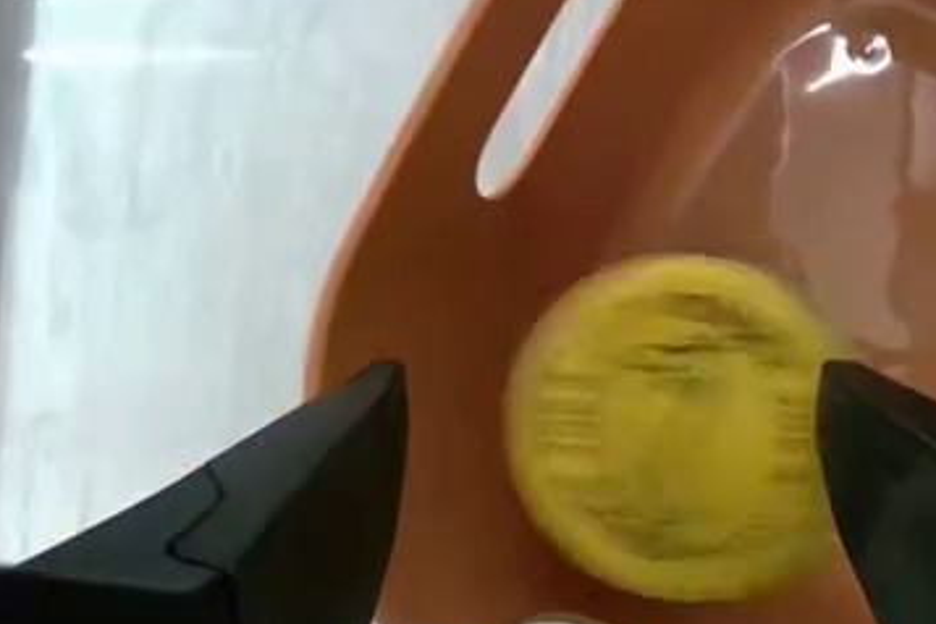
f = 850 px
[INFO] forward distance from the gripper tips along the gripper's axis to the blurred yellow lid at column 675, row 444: 0.012 meters
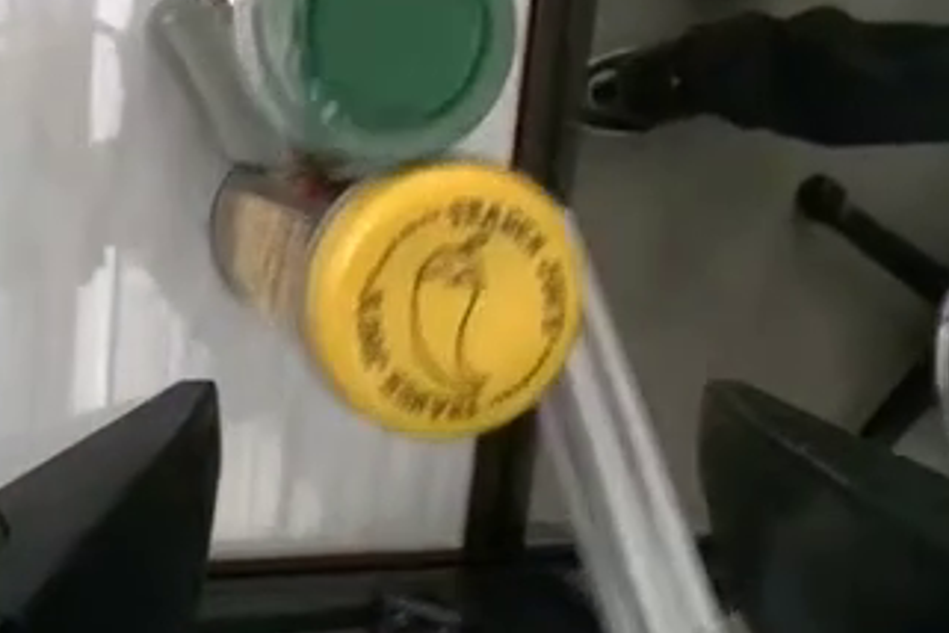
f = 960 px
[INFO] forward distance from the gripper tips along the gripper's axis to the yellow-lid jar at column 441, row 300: 0.061 meters
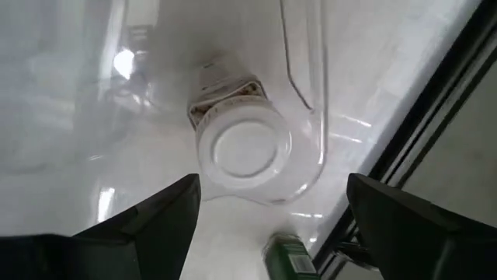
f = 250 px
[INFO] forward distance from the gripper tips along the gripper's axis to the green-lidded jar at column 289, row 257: 0.125 meters
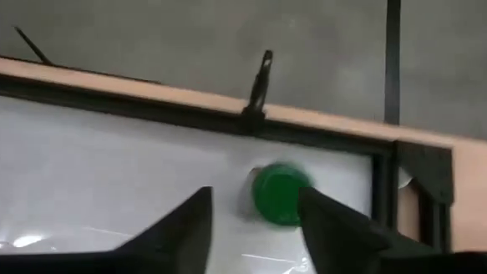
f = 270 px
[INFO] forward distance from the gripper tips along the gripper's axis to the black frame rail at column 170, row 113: 0.193 meters
